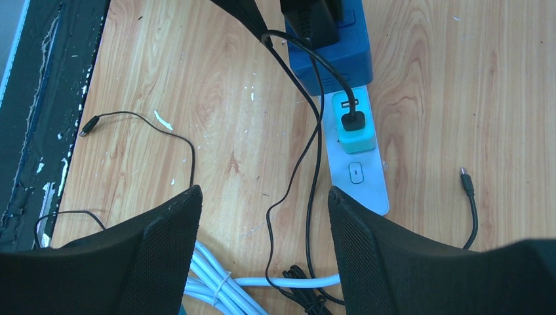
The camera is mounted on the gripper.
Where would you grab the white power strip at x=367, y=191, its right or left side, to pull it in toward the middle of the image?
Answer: left
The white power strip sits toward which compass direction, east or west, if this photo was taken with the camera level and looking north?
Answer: east
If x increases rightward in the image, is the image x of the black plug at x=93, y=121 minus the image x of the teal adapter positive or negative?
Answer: negative
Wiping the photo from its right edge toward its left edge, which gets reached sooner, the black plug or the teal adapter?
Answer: the teal adapter
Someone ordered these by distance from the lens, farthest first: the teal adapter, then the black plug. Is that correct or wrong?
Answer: wrong
